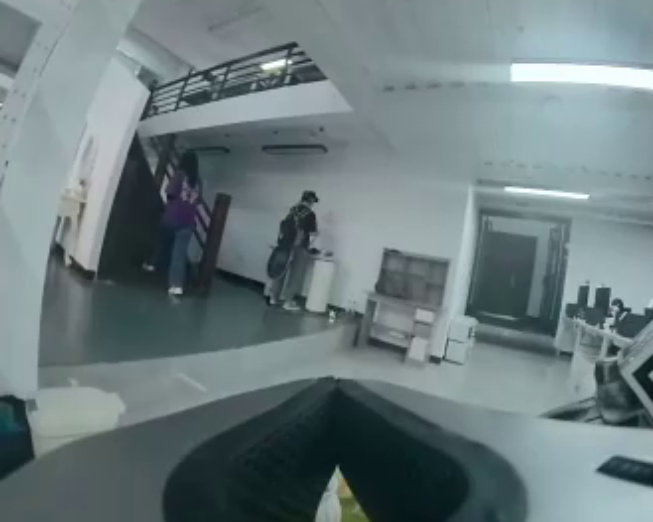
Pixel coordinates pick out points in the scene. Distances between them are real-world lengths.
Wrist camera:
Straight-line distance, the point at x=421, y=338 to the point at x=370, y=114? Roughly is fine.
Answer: 2.6 m
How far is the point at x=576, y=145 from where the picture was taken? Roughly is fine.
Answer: 2.7 m
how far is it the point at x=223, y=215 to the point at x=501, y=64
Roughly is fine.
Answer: 3.7 m
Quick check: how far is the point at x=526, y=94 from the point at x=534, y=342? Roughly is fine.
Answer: 4.8 m
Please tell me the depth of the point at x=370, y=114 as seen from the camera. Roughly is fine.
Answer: 3.0 m
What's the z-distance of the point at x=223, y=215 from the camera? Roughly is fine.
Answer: 4.0 m
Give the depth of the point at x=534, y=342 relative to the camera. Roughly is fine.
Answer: 5.1 m
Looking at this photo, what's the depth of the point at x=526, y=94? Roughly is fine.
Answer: 2.2 m
